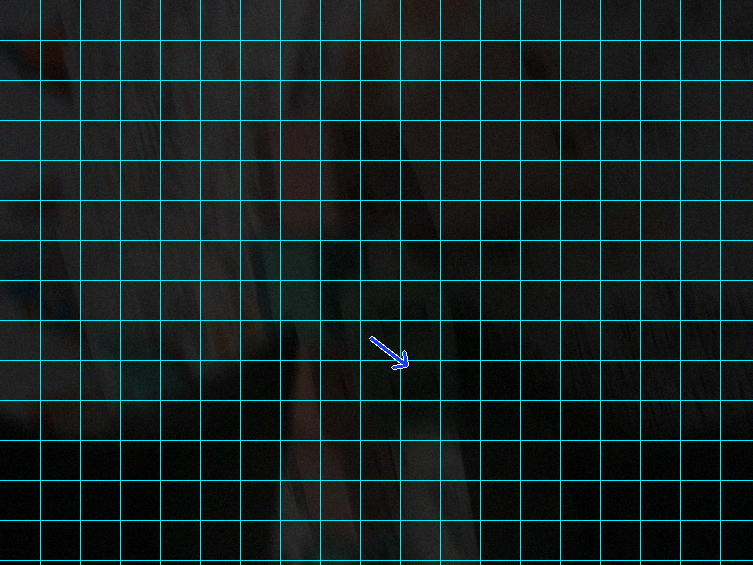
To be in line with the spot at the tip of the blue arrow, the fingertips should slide 0.9 centimetres to the right.
